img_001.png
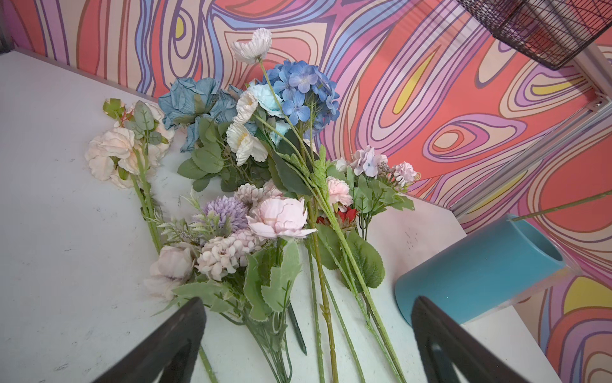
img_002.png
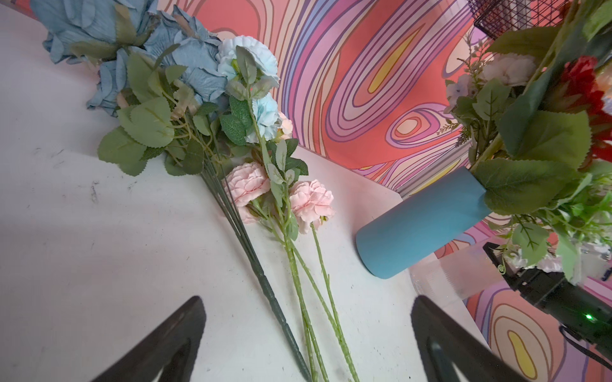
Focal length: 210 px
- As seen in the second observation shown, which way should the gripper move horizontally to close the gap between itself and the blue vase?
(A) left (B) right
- (B) right
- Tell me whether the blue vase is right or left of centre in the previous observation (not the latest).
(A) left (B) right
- (B) right
